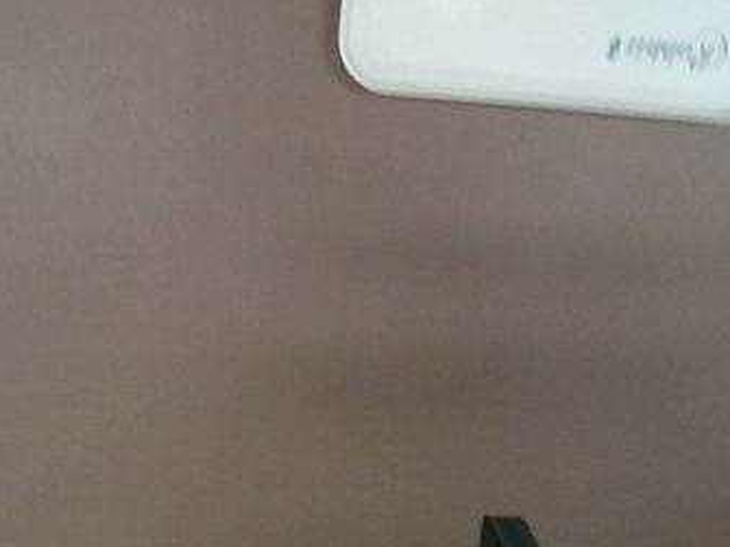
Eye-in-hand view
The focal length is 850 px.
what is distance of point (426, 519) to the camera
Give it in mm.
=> It's about 622 mm away.
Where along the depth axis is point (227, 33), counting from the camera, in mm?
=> It's roughly 559 mm from the lens.
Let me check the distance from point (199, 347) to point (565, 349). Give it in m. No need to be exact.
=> It comes to 0.26 m.
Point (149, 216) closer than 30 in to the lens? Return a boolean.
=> True
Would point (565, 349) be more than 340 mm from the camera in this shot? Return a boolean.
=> True
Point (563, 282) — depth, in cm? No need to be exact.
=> Roughly 62 cm.
